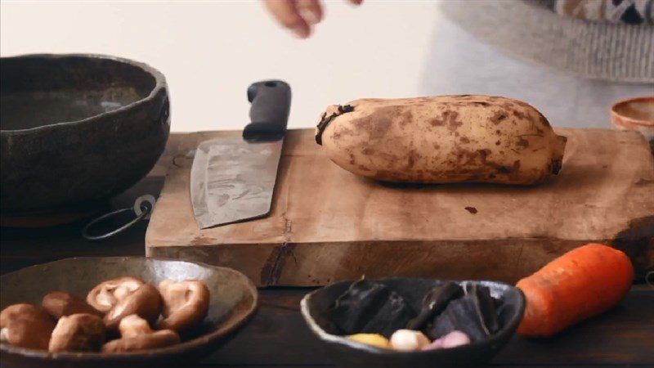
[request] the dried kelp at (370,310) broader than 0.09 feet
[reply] yes
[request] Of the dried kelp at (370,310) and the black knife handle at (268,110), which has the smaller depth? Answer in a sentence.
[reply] That would be the dried kelp.
